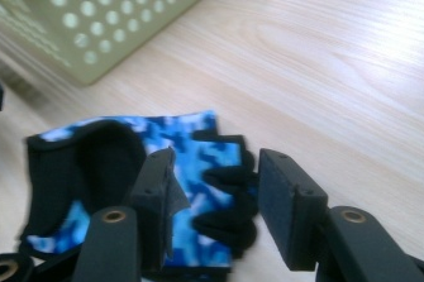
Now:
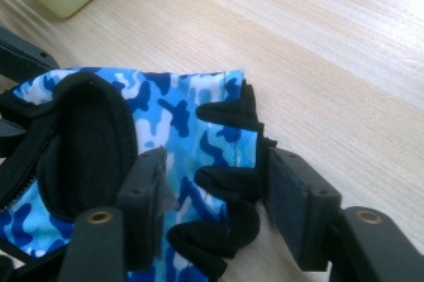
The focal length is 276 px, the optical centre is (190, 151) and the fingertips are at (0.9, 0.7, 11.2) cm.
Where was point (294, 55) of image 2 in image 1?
[266, 112]
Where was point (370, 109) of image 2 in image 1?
[323, 151]
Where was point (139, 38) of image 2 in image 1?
[149, 100]
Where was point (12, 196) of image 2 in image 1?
[61, 216]
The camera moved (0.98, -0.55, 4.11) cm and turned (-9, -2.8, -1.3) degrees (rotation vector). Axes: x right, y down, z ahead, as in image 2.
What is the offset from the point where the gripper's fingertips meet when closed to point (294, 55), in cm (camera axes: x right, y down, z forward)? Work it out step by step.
In image 1: (266, 112)
Lens distortion: small, but the parallax is too slight for a reliable depth
Depth by eye ~ 13.6 cm
Right of the camera = (x - centre x) * depth / focal length = (294 - 190) * 13.6 / 276 = 5.1 cm
Down from the camera = (y - centre y) * depth / focal length = (55 - 151) * 13.6 / 276 = -4.7 cm
Offset = (right, down, depth) - fingertips = (5.1, -4.7, 13.6) - (0.9, 0.7, 11.2) = (4.2, -5.4, 2.4) cm
Between the fingers? no
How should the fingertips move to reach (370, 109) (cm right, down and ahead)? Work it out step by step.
In image 1: (323, 151)
Lens distortion: small
With the camera's turn undone = (323, 151) rotated by (9, 2.8, 1.3) degrees = (342, 110)
Disparity in x = 342 - 370 = -28 px
Pixels from centre = 342 - 190 = 152 px
Depth = (focal length * move right - pixels from centre * move ahead) / disparity = (276 * 0.98 - 152 * 4.11) / (-28) = (270.48 - 624.72) / (-28) = -354.24 / (-28) = 12.7 cm
Right of the camera = (x - centre x) * depth / focal length = (370 - 190) * 12.7 / 276 = 8.3 cm
Down from the camera = (y - centre y) * depth / focal length = (109 - 151) * 12.7 / 276 = -1.9 cm
Offset = (right, down, depth) - fingertips = (8.3, -1.9, 12.7) - (0.9, 0.7, 11.2) = (7.4, -2.6, 1.5) cm
Between the fingers? no
